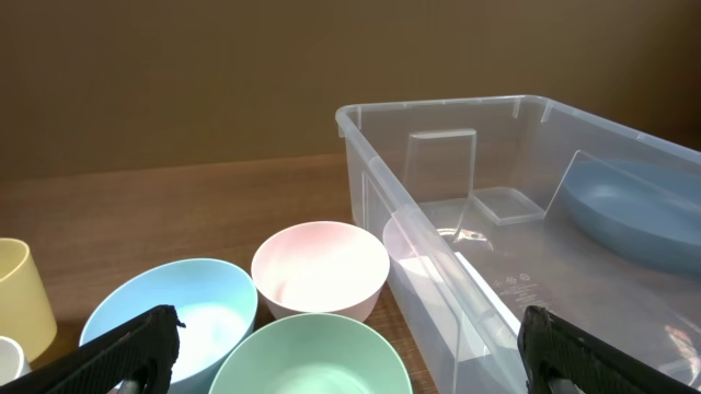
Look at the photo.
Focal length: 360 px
To look directly at the light blue bowl at (203,285), should a person facing the camera head-on turn right or left?
Answer:
right
Relative to the light blue bowl at (203,285), is steering to the left a move toward or away from it?
Answer:
toward
